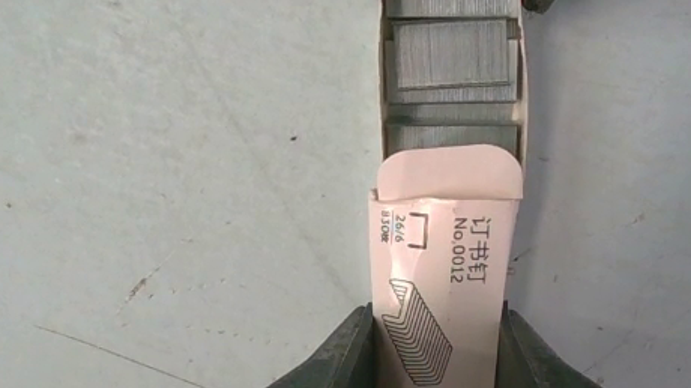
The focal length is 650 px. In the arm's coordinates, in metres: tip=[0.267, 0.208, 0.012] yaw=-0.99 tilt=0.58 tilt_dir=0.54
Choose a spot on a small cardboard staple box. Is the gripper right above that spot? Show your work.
Small cardboard staple box: pixel (446, 197)
Spot straight below the gripper: (434, 320)
Offset right in the image ≈ 0.001 m
Offset up in the image ≈ 0.033 m
Image right, in the arm's axes = (cos(yaw), sin(yaw)) = (cos(-0.99), sin(-0.99)) = (0.549, -0.836)
Image up, in the arm's axes = (-sin(yaw), cos(yaw)) = (0.836, 0.549)
Move = offset right × image right + offset up × image up = 0.001 × (0.549, -0.836) + 0.033 × (0.836, 0.549) = (0.028, 0.017) m
New position = tip + move = (0.267, 0.208) + (0.028, 0.017) = (0.295, 0.225) m
Distance to move = √(0.028² + 0.017²) = 0.033 m
Lined up (within 0.02 m)? 0.033 ≥ 0.02, so no
